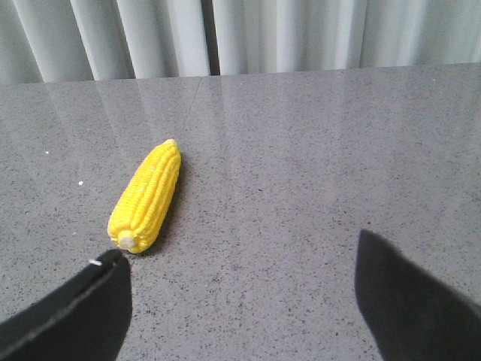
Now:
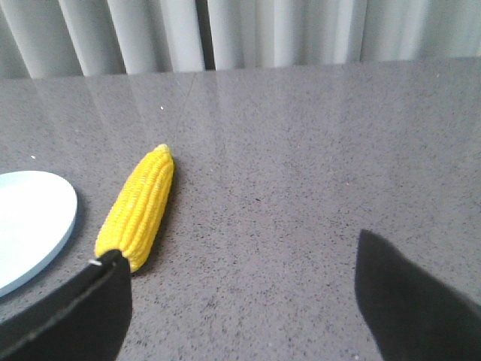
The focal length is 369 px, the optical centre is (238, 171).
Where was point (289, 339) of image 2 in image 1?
[289, 309]
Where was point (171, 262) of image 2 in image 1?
[178, 243]
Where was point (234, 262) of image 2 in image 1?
[238, 243]
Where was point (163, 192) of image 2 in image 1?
[171, 181]
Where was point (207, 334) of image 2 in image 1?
[211, 305]
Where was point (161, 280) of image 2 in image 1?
[169, 259]
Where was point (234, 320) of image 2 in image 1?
[237, 293]
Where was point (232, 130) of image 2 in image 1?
[236, 128]
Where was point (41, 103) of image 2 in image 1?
[54, 104]
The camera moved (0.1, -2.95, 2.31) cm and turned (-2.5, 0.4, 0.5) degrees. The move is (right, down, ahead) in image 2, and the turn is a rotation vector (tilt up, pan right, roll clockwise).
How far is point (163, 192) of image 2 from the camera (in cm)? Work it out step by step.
In image 1: (171, 181)
Lens distortion: small
Corrected for the turn = (171, 181) rotated by (2.5, -0.4, -0.5) degrees = (168, 165)
Disparity in y = 165 - 192 = -27 px
Pixels from centre = 165 - 171 = -6 px
Depth = (focal length * move down - pixels from centre * move ahead) / disparity = (369 * (-2.95) - (-6) * 2.31) / (-27) = (-1088.55 - (-13.86)) / (-27) = -1074.69 / (-27) = 39.8 cm
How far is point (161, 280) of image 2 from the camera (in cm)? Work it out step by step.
In image 1: (169, 259)
Lens distortion: small
Corrected for the turn = (169, 259) rotated by (2.5, -0.4, -0.5) degrees = (168, 243)
Disparity in y = 243 - 280 = -37 px
Pixels from centre = 243 - 171 = 72 px
Depth = (focal length * move down - pixels from centre * move ahead) / disparity = (369 * (-2.95) - 72 * 2.31) / (-37) = (-1088.55 - 166.32) / (-37) = -1254.87 / (-37) = 33.9 cm
